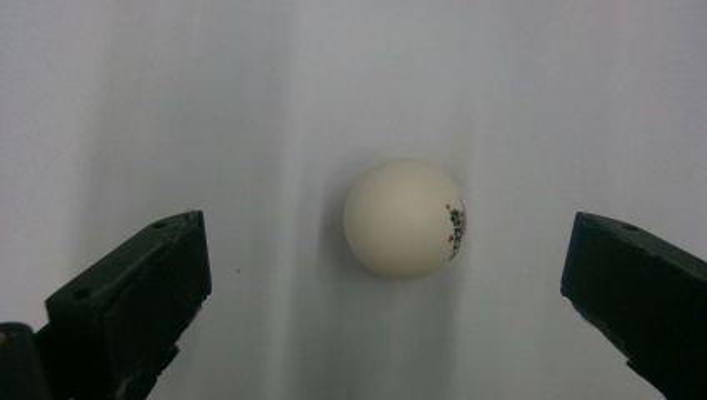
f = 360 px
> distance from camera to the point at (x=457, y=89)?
14.6 cm
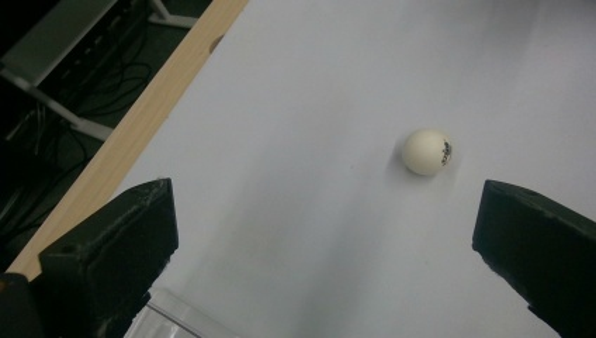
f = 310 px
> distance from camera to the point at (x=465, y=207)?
25.4 cm
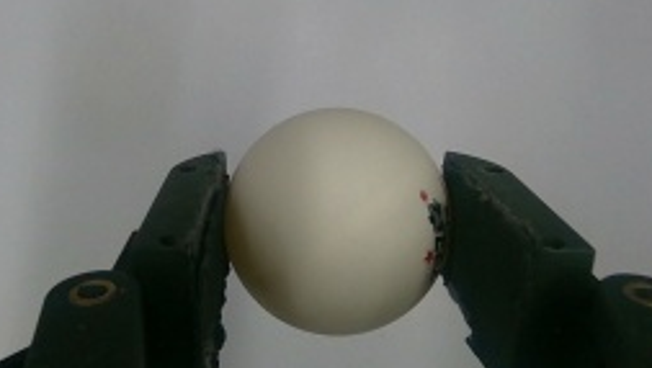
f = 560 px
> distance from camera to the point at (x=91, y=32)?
28.3 cm
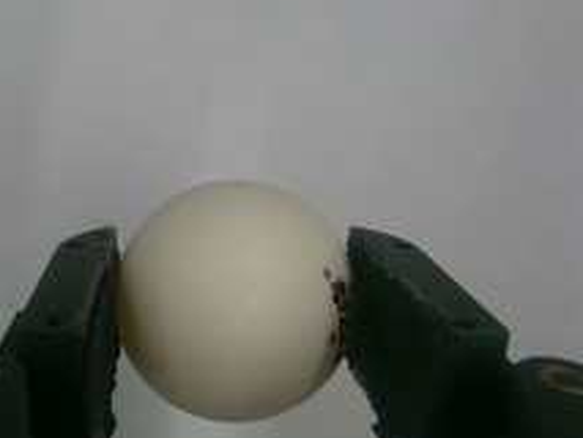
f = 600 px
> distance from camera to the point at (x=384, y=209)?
20.8 cm
